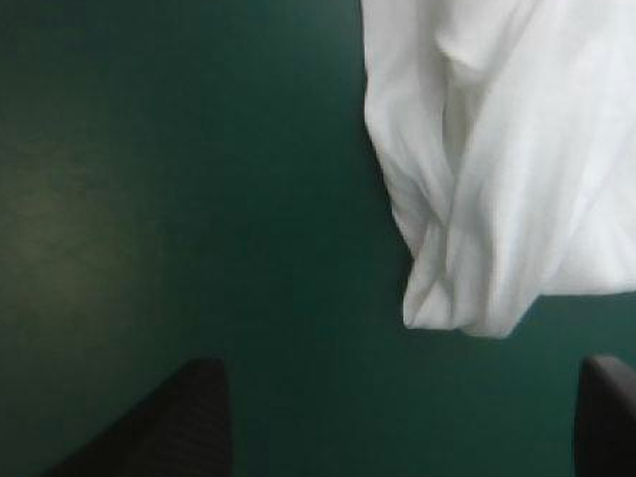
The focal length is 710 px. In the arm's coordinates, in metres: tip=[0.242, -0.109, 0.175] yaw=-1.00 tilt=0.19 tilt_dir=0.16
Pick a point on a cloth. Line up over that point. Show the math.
Cloth: at (616, 102)
Going straight down, the gripper lands at: (381, 263)
Gap right in the picture ≈ 0.067 m
Gap up in the picture ≈ 0.047 m
Picture right, in the arm's axes = (cos(yaw), sin(yaw)) = (cos(-1.00), sin(-1.00)) = (0.540, -0.841)
Picture up, in the arm's axes = (-sin(yaw), cos(yaw)) = (0.841, 0.540)
Move = gap right · picture right + gap up · picture up = 0.067 · (0.540, -0.841) + 0.047 · (0.841, 0.540) = (0.076, -0.031) m
Target = tip + move = (0.242, -0.109) + (0.076, -0.031) = (0.318, -0.140) m
Distance to move = √(0.076² + (-0.031)²) = 0.082 m
Lined up before moving (within 0.02 m)? 0.082 ≥ 0.02, so no
